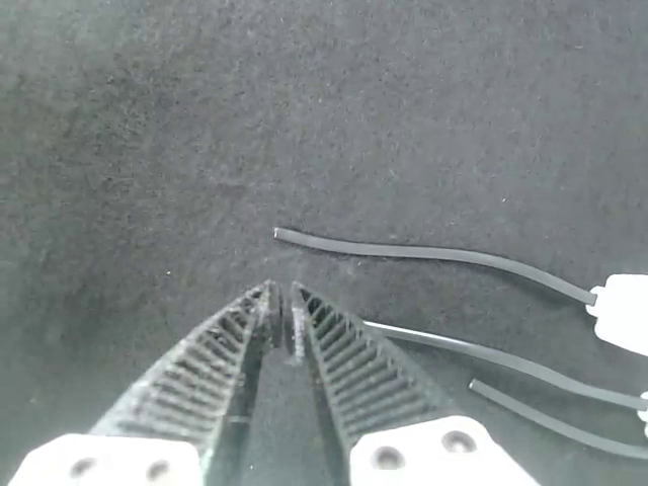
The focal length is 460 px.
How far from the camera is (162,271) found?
7.16 inches

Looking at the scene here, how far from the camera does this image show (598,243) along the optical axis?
18.9 cm

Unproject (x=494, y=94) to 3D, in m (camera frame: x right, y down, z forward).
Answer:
(0.072, -0.058, 0.190)

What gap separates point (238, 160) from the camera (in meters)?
0.185

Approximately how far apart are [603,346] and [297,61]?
0.170 meters

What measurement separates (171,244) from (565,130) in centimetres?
16.7

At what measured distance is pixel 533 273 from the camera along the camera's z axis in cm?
18.7

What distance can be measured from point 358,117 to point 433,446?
5.47 inches

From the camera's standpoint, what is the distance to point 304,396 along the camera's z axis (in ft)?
0.595

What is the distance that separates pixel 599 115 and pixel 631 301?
77 mm

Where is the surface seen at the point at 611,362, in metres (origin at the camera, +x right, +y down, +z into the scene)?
(0.119, 0.051, 0.187)

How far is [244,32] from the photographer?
0.187 metres

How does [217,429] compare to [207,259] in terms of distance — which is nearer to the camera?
[217,429]

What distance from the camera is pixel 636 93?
0.192 m

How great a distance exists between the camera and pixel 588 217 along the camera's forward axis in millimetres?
189

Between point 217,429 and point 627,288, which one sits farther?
point 627,288

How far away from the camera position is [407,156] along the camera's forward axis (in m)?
0.187

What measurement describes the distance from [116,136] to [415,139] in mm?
120

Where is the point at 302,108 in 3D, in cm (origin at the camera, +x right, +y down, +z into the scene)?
(-0.6, -5.2, 18.6)

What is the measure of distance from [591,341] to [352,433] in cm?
14.9

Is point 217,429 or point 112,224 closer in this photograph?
point 217,429
